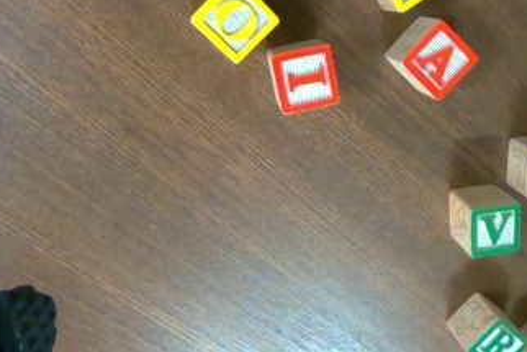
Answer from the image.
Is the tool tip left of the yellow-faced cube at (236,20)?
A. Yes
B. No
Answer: B. No
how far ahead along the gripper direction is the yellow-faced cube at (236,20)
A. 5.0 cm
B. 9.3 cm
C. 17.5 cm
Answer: C. 17.5 cm
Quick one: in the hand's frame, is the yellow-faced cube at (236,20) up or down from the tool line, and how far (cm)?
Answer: Up: 0.7 cm.
